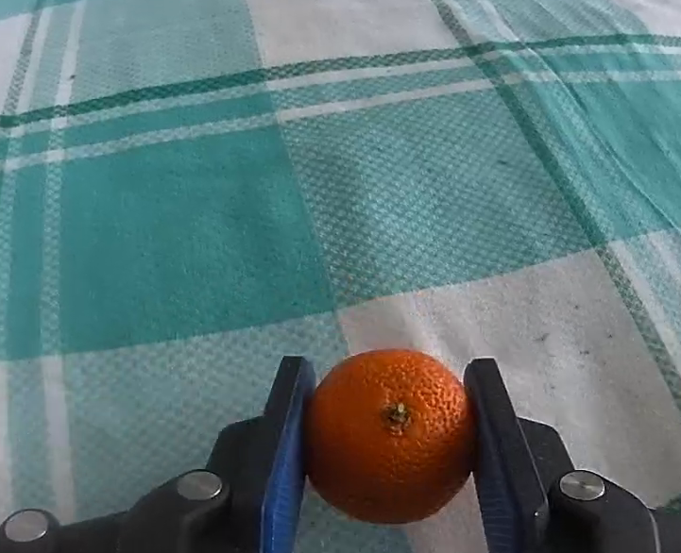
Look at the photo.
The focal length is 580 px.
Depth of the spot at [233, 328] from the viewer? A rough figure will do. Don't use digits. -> Fourteen centimetres
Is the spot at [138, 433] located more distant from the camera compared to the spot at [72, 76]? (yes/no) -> No
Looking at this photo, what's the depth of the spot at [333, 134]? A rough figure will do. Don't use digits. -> Eighteen centimetres
